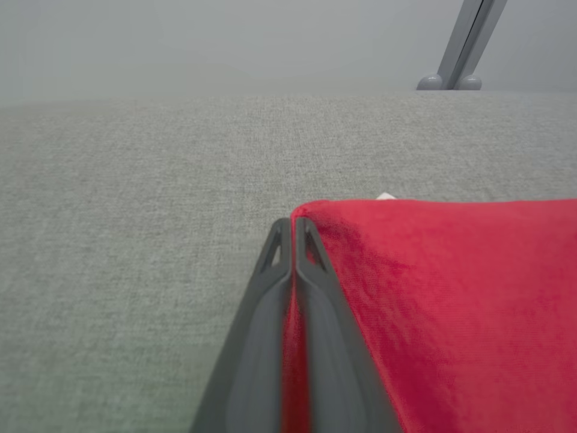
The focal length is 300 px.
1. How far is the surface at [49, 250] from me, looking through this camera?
123 millimetres
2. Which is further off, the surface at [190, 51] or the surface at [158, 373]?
The surface at [190, 51]
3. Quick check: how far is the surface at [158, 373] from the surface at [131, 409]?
11 millimetres
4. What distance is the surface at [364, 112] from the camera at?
195 millimetres
